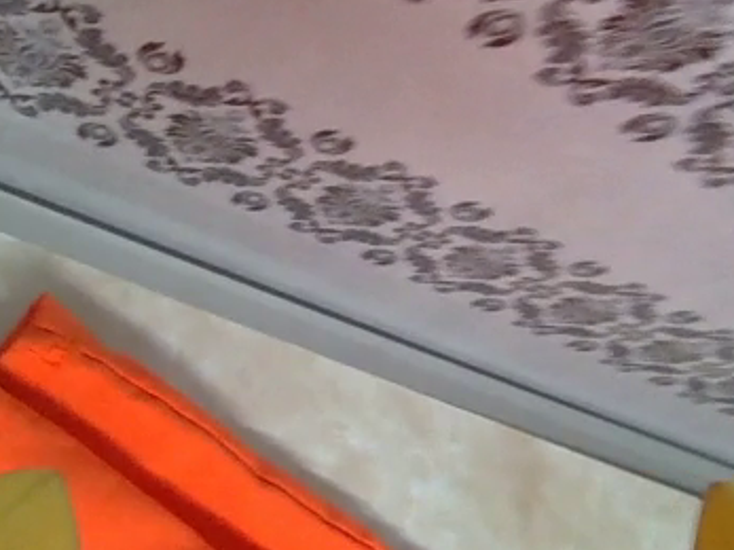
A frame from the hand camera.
* **shallower of the spot at (381, 11) and the spot at (538, 320):** the spot at (381, 11)
* **proximity winner the spot at (166, 102) vs the spot at (337, 350):** the spot at (166, 102)
* **the spot at (22, 72) or the spot at (301, 254) in front:** the spot at (22, 72)
* **the spot at (576, 271) depth value:** 32.6 centimeters
